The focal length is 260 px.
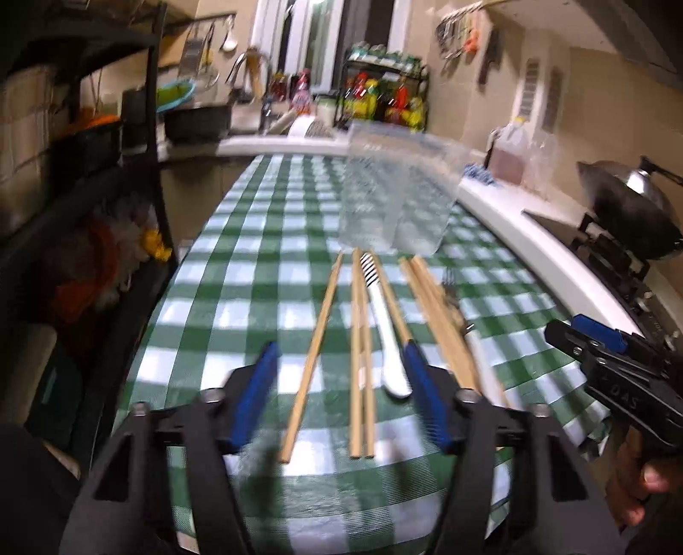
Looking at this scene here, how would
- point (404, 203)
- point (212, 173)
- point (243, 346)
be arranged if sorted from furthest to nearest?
1. point (212, 173)
2. point (404, 203)
3. point (243, 346)

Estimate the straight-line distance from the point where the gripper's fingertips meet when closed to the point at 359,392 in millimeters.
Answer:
63

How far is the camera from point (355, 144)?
25.5cm

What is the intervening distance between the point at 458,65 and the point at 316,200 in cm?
91.6

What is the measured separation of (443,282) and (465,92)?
894 mm

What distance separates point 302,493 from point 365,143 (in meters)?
0.30

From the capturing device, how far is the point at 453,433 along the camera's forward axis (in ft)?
0.20

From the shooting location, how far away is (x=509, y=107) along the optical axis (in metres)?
0.71

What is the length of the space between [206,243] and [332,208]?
20.6 cm

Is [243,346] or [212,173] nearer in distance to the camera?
[243,346]

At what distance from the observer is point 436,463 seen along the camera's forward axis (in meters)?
0.13

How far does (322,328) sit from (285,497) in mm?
138

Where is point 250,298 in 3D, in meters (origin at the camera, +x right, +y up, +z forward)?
(-0.085, -0.019, 0.234)

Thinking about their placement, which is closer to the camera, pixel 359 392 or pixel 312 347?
pixel 359 392

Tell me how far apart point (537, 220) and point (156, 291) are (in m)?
1.00

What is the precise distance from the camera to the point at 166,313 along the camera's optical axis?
0.20 m

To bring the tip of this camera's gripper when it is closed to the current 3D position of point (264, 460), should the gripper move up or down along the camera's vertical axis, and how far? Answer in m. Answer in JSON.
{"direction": "down", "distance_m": 0.075}

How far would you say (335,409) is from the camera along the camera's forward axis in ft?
0.53

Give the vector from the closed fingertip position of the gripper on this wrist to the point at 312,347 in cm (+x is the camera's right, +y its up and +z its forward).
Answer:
(-2.3, -2.0, 6.8)

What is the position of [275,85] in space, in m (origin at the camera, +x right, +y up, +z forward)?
(-0.315, 0.911, 0.973)

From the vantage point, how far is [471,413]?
0.212ft

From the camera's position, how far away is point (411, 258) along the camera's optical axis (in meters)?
0.32

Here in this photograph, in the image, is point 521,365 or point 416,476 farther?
point 521,365

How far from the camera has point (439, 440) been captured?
6.2 centimetres

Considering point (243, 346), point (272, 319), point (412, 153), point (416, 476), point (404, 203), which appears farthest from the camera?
point (404, 203)

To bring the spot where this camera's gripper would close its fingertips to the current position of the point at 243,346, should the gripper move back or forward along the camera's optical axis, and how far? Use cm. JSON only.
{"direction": "forward", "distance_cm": 6.1}

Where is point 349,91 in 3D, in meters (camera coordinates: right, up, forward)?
(0.032, 0.816, 0.942)
